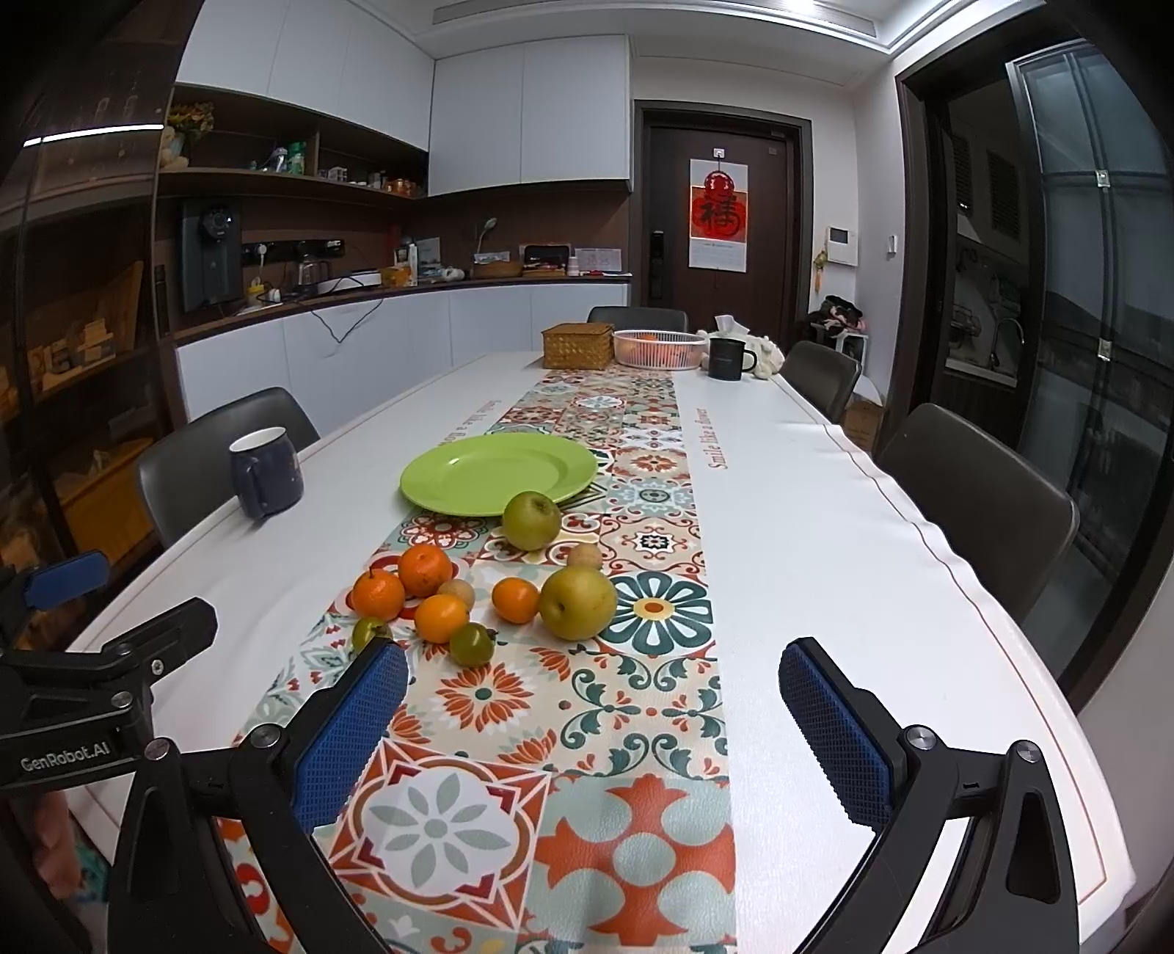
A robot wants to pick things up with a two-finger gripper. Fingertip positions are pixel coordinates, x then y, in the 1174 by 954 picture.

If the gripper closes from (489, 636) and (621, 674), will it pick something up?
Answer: No

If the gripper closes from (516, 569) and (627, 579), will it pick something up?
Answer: No

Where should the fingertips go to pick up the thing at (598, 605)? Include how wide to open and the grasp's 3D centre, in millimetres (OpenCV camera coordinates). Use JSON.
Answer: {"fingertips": [[516, 609], [640, 627]], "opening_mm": 82, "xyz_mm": [-11, 73, 285]}

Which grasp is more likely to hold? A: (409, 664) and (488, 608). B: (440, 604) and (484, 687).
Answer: A

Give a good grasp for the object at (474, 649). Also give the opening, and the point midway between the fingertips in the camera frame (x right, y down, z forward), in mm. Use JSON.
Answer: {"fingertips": [[432, 662], [486, 617]], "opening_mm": 52, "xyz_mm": [-87, 87, 278]}

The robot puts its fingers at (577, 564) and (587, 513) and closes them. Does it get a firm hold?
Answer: No

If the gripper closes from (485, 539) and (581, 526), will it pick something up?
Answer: Yes

